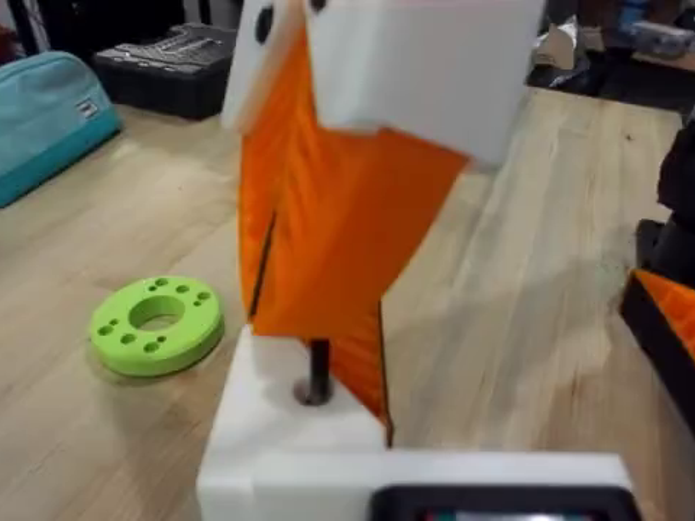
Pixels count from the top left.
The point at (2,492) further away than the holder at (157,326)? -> no
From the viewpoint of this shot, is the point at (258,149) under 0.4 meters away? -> yes
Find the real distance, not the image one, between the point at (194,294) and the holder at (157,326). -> 0.036 meters
